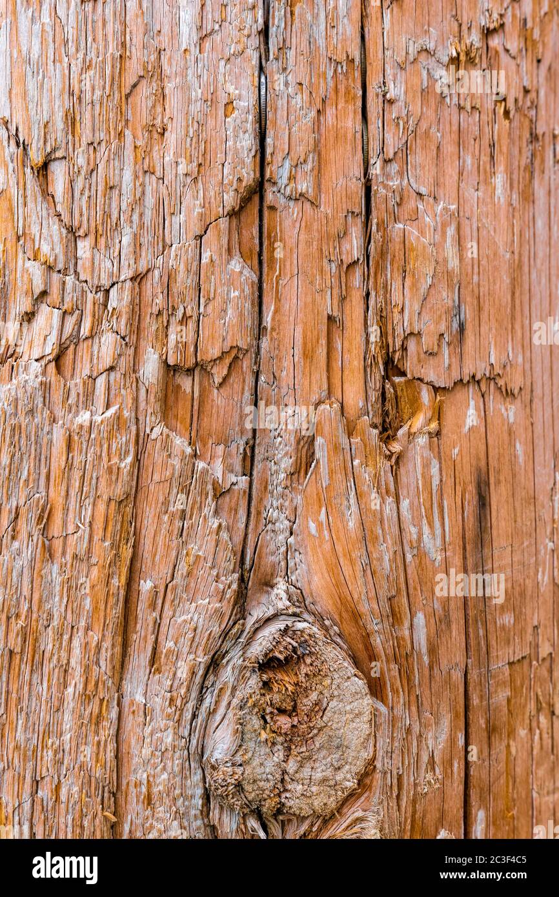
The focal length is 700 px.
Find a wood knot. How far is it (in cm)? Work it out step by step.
Position in the image: (288, 723)
Opposite edges: (275, 814), (303, 621)
Span in the image = √((303 − 275)² + (814 − 621)²) = 195 px
Physical span ≈ 5.3 cm
Distance = focal length × physical span / span in the image = 700 × 5.3 / 195 = 19.0 cm
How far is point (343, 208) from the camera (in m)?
0.196
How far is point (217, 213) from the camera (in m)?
0.196
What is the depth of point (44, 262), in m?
0.198
